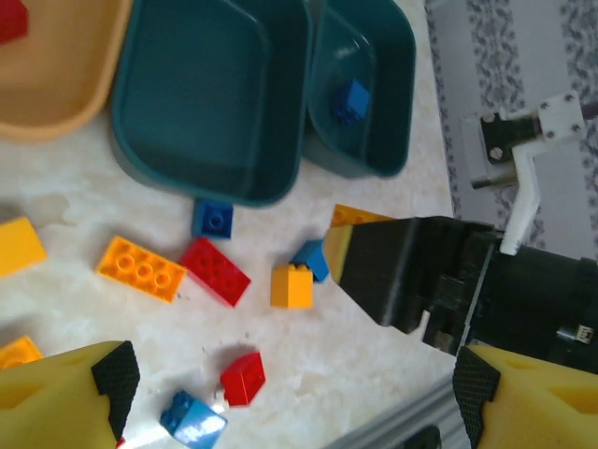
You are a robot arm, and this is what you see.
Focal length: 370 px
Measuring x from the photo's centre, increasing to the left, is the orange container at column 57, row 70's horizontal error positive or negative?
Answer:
Positive
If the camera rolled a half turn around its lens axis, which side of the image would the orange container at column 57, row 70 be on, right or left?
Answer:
Right
